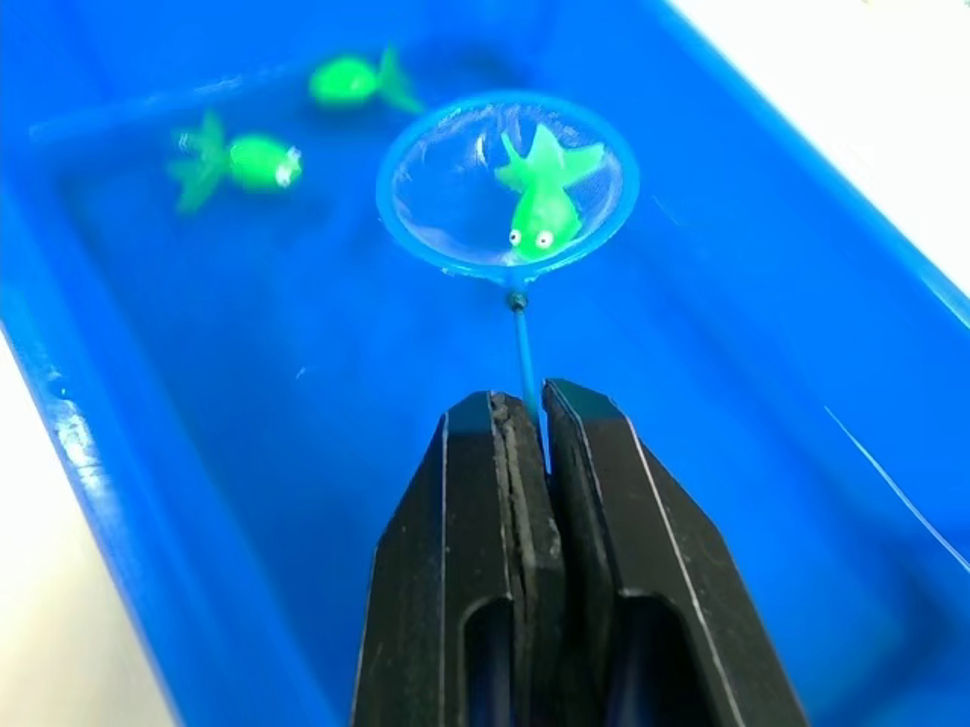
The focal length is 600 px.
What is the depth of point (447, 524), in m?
0.061
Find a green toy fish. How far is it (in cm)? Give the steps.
Position in the image: (258, 162)
Edges: (168, 170), (276, 142)
Span in pixels = √((276 − 168)² + (170 − 142)²) = 112 px
True span ≈ 3.8 cm
Distance from the camera = focal length × true span / span in pixels = 600 × 3.8 / 112 = 20.4 cm
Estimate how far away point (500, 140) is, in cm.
16.9
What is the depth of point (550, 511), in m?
0.066
